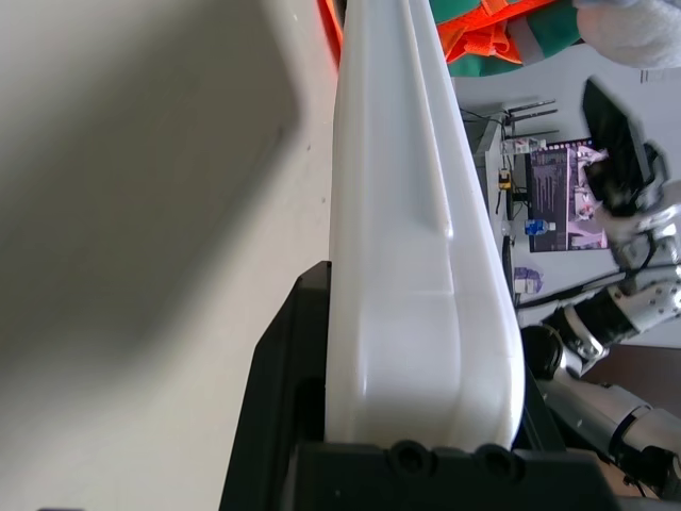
Does the gap between the lens and the case at (x=409, y=319) exceed 3 centimetres? Yes
Point (x=350, y=235) is how far from the camera, in cm? 8.6 centimetres
Could you estimate how far point (x=346, y=389) is from the camera, in cm? 7.1 centimetres
